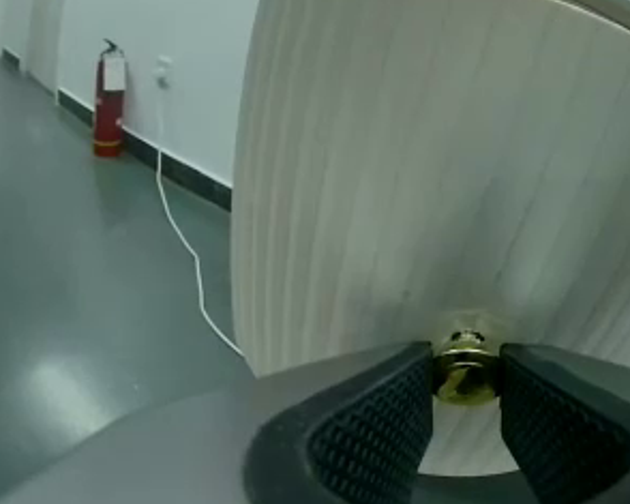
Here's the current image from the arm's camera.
Comparing point [176, 213] and point [181, 299], the more distant object is point [176, 213].
From the viewpoint of this photo, point [189, 31] is 108.3cm away.
Between point [196, 352] and point [200, 91], the one closer to the camera is point [196, 352].
In this image, the depth of point [206, 119] is roughly 119.0cm.
The 3D distance between point [176, 213] and point [200, 91] comes to 44.0cm.
Relative to the camera, point [170, 288] sits at a depth of 98.0cm.
